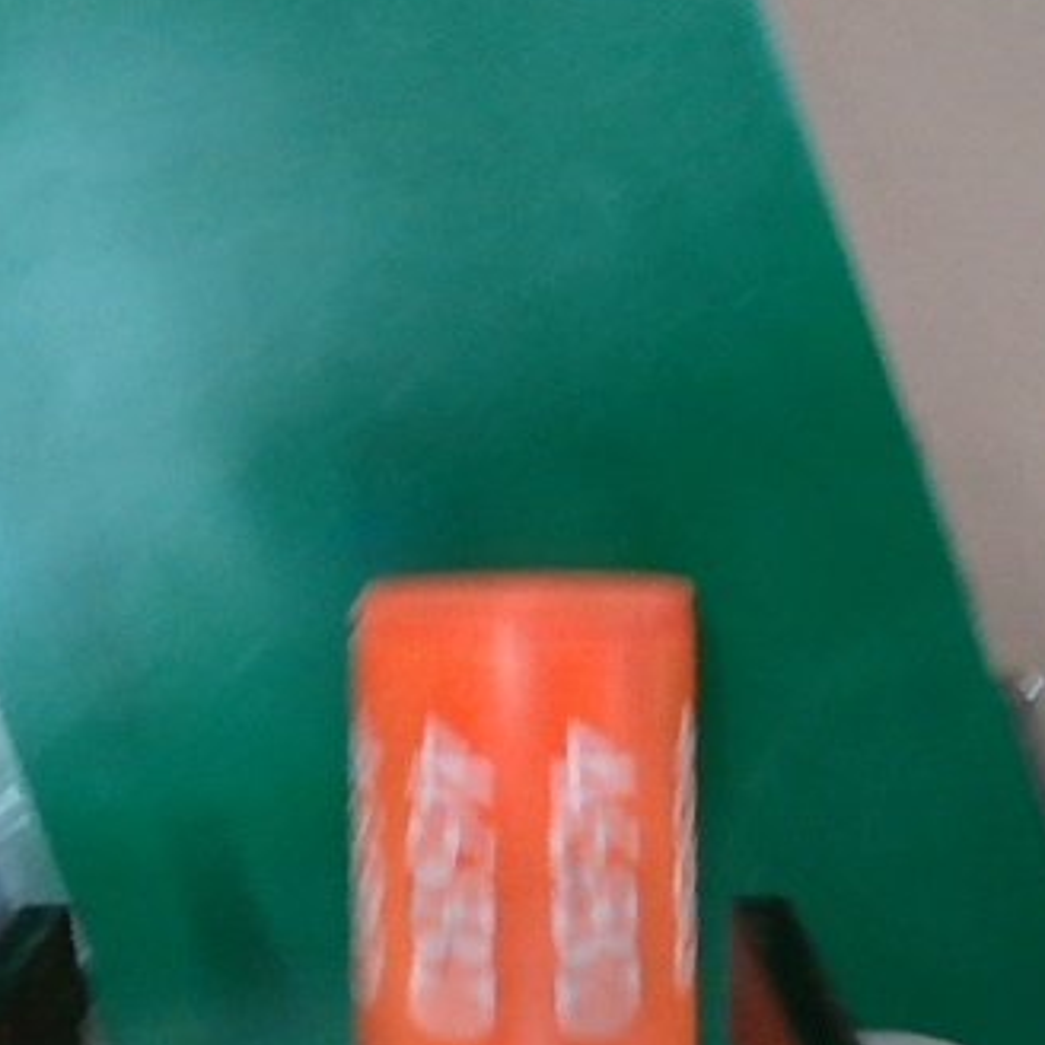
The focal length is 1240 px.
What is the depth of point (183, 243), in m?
0.19
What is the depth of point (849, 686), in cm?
19.1
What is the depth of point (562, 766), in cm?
14.1
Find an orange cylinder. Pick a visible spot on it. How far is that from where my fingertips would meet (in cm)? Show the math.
Where the fingertips would meet: at (410, 939), depth ≈ 16.4 cm
Orange cylinder: at (524, 791), depth ≈ 14.1 cm
Forward = object depth - fingertip depth = 14.1 - 16.4 = -2.3 cm
Right of the fingertips ≈ 1.4 cm
Down from the fingertips ≈ -2.6 cm
Total distance = sqrt(forward^2 + right^2 + down^2) = sqrt((-2.3)^2 + 1.4^2 + (-2.6)^2) = 3.7 cm
